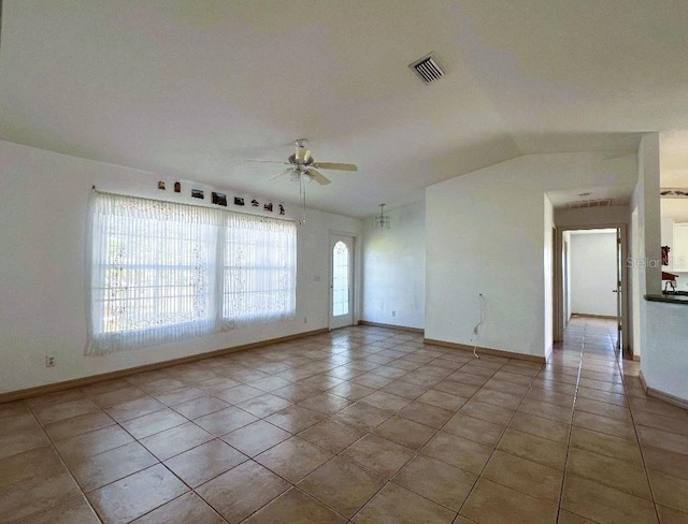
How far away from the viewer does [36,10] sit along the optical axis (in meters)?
1.94

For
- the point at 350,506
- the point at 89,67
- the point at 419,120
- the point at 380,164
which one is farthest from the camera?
the point at 380,164

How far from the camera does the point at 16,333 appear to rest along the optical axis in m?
3.39

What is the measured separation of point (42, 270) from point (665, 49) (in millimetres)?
5807

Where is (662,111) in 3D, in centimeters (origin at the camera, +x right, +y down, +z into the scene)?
(303, -144, 319)

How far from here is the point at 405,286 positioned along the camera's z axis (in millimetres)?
7242

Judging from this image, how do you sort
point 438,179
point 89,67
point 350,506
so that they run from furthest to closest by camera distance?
point 438,179, point 89,67, point 350,506

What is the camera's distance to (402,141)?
13.3 feet

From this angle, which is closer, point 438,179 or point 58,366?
point 58,366

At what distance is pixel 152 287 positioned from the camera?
4.32m

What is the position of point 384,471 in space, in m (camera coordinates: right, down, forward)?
(0.27, 1.40, 2.24)

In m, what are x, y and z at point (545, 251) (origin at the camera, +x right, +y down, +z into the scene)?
(3.00, -0.15, 4.99)

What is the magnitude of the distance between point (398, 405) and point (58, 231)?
4.06m

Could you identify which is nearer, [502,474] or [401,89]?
[502,474]

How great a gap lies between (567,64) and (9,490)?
15.9ft

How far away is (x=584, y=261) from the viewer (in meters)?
9.38

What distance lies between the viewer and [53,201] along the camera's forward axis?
3627 millimetres

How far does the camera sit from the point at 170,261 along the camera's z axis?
4.52 m

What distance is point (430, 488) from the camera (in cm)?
208

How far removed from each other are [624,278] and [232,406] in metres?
6.30

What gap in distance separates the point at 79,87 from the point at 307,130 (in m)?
1.92

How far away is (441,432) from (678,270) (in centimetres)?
638

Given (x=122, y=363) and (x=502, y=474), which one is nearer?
(x=502, y=474)
